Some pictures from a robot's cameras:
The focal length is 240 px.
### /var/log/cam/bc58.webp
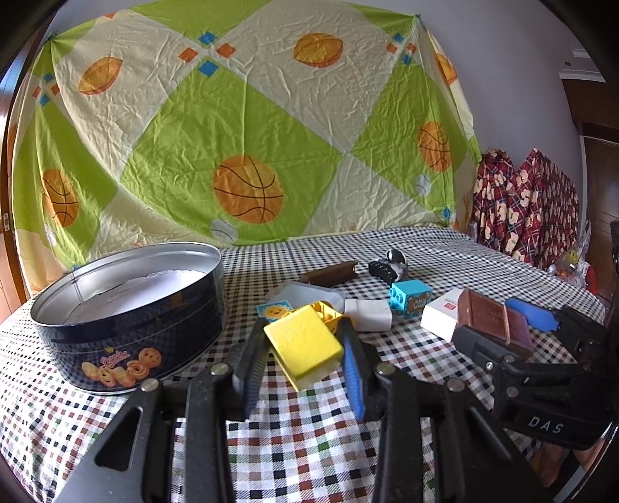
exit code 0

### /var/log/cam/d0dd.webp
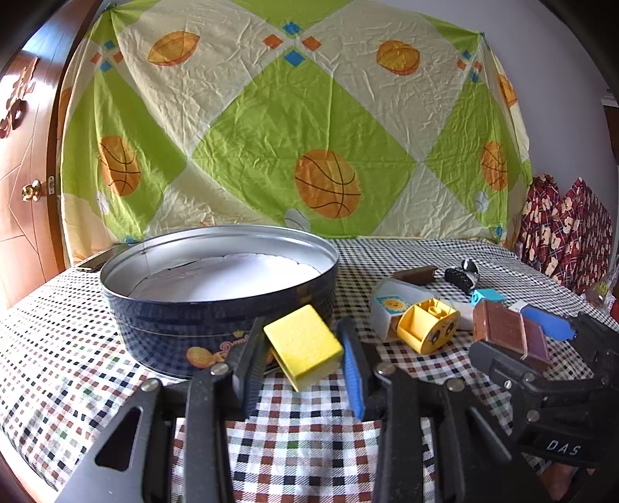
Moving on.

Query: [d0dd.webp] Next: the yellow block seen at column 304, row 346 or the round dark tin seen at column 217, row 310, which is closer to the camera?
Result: the yellow block
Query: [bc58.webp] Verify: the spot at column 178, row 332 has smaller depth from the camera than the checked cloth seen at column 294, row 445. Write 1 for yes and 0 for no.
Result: 0
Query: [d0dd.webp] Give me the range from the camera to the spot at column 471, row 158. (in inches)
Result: ~19.9 in
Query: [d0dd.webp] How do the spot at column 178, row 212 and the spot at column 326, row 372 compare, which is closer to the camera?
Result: the spot at column 326, row 372
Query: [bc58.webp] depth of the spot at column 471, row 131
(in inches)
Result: ~22.2 in
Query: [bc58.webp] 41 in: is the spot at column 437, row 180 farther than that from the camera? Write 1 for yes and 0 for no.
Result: 0
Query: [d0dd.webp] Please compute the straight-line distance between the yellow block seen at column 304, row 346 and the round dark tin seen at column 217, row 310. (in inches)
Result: ~2.7 in
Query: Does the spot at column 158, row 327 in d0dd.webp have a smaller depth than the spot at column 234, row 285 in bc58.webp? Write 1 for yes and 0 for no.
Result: 1
